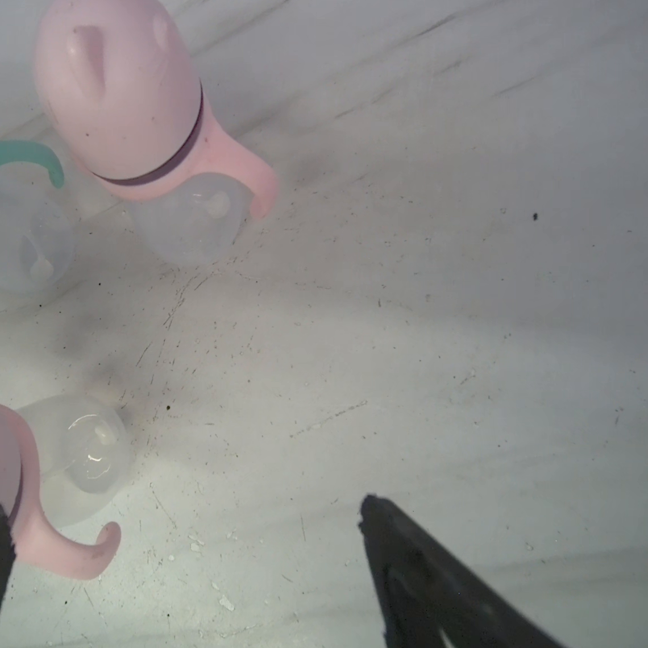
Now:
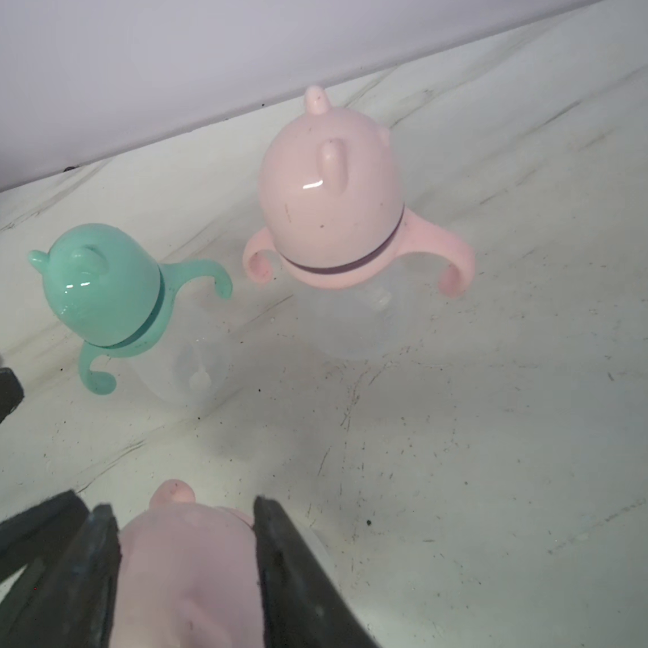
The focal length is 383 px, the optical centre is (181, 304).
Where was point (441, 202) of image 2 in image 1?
[302, 108]
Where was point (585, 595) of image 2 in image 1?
[303, 466]
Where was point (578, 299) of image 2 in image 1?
[380, 231]
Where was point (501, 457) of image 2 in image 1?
[280, 362]
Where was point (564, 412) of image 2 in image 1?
[336, 330]
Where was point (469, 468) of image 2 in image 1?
[255, 369]
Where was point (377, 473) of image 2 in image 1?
[184, 368]
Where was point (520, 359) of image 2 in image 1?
[319, 280]
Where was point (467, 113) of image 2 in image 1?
[355, 5]
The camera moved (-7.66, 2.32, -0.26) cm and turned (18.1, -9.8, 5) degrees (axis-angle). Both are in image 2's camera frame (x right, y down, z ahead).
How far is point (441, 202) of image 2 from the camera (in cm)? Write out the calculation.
In image 1: (302, 108)
Lens distortion: small, but non-square pixels can throw off triangulation
Depth by eye ≈ 32.3 cm
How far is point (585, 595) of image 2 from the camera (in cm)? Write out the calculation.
In image 1: (303, 466)
Lens distortion: small, but non-square pixels can throw off triangulation
Depth by eye ≈ 19.8 cm
